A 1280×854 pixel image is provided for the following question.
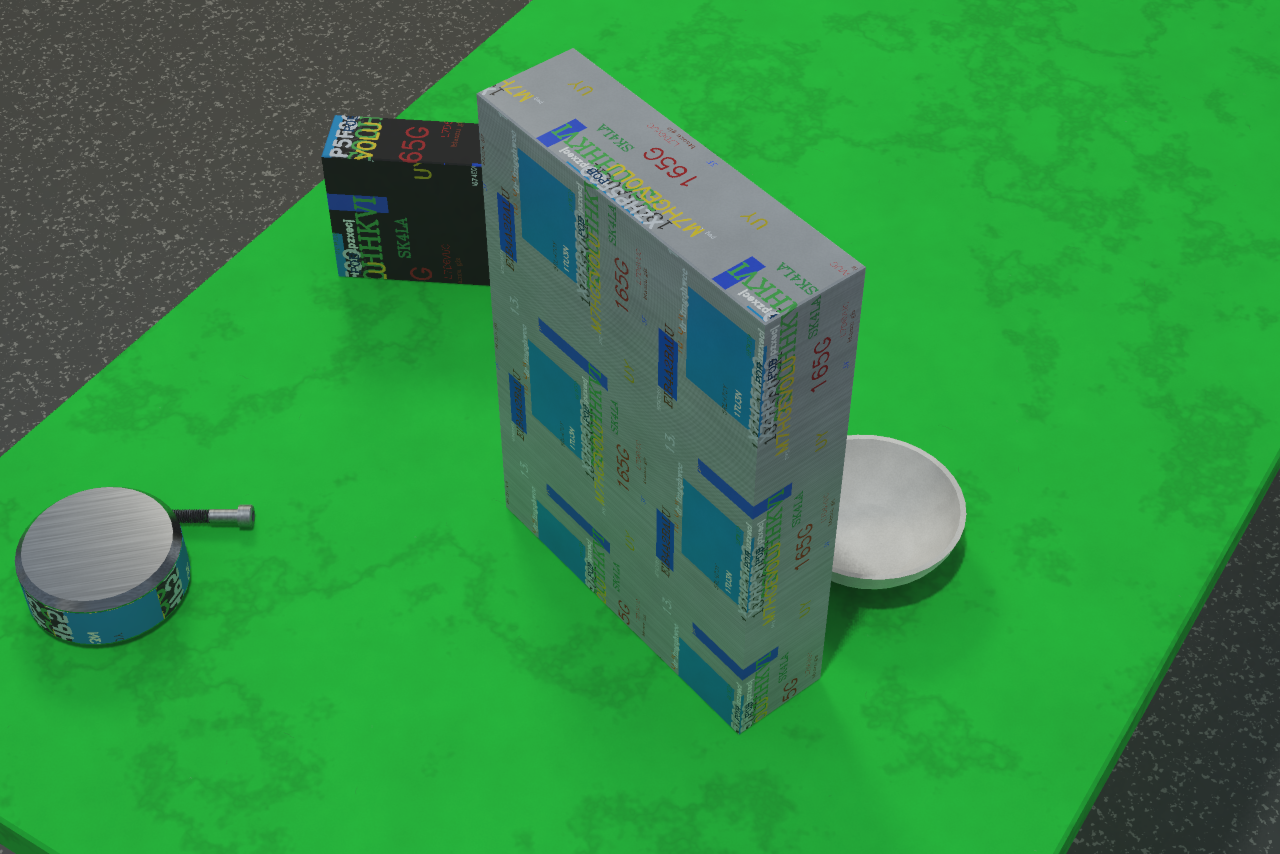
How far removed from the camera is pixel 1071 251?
1234 mm

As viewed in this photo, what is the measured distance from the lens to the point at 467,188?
1156 mm

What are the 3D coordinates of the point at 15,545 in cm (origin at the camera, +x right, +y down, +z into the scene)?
(-33.6, 6.4, 106.8)

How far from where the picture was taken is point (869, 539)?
1.066m

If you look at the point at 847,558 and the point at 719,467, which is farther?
the point at 847,558

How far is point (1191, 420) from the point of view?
113.4 cm

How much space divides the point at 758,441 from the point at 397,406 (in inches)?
14.31

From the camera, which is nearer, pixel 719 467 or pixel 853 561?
pixel 719 467

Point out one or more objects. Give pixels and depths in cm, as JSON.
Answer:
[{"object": "can", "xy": [103, 565], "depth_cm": 101.3}, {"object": "box", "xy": [668, 379], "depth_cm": 86.7}]

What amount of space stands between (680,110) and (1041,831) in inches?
22.97

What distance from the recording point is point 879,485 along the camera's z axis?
3.559 feet

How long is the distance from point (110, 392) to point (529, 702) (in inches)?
13.09

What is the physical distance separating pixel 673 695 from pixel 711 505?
5.87 inches

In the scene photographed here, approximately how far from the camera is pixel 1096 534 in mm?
1074

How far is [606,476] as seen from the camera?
965mm

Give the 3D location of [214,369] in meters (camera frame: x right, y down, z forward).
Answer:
(-0.249, -0.034, 1.161)

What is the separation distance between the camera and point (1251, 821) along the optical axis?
5.996ft

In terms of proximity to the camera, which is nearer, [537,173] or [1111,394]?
[537,173]
